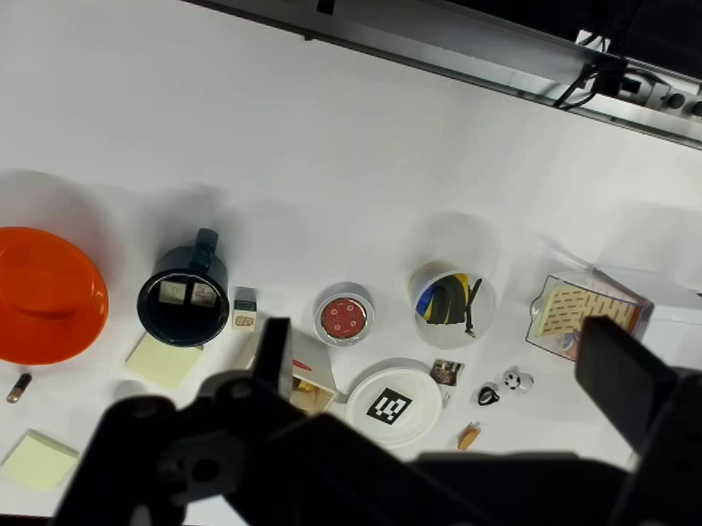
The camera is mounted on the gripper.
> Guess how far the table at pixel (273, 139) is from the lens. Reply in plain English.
Seen from the camera, the table at pixel (273, 139) lies at a depth of 65.9 cm.
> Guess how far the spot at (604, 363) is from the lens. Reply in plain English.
Seen from the camera, the spot at (604, 363) lies at a depth of 14.7 cm.
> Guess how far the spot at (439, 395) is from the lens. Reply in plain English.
Seen from the camera, the spot at (439, 395) lies at a depth of 83.6 cm.
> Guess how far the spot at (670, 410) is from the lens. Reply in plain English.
Seen from the camera, the spot at (670, 410) lies at a depth of 10.1 cm.
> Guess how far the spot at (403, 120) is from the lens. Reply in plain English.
Seen from the camera, the spot at (403, 120) lies at a depth of 67.8 cm.
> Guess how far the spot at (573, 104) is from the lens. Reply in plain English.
Seen from the camera, the spot at (573, 104) lies at a depth of 71.4 cm.
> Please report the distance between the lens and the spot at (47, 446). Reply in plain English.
Relative to the camera, the spot at (47, 446) sits at a depth of 74.7 cm.
